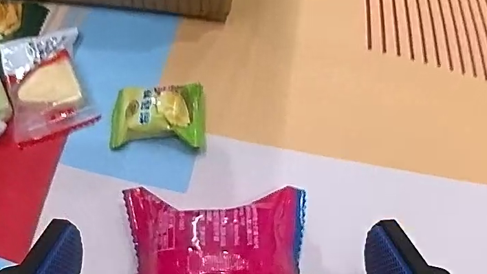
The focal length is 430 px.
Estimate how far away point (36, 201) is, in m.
0.17
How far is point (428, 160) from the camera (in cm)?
19.5
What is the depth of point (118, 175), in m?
0.18
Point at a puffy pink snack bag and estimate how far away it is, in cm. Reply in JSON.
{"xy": [200, 254], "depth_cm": 13.9}
